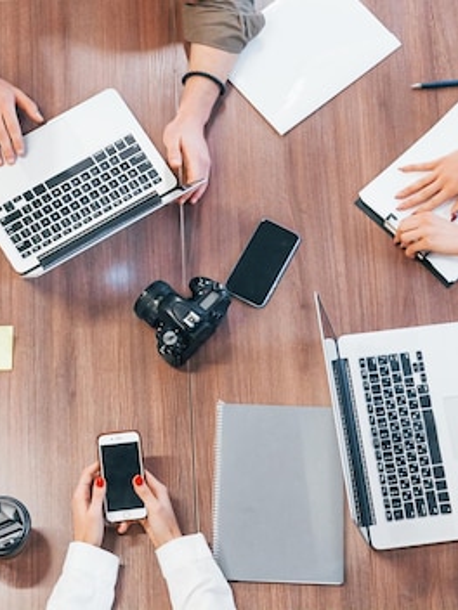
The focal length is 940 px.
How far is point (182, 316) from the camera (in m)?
1.435
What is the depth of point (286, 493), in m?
1.444
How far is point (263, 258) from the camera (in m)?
1.529
